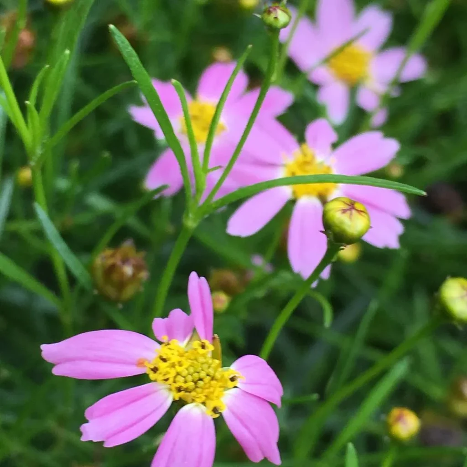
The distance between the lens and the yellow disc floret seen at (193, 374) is 4 inches.
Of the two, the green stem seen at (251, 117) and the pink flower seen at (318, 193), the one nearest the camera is the green stem.
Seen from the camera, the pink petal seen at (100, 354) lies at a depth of 3 inches.
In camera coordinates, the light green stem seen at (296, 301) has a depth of 4 inches.
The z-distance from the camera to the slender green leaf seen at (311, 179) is 4 inches.
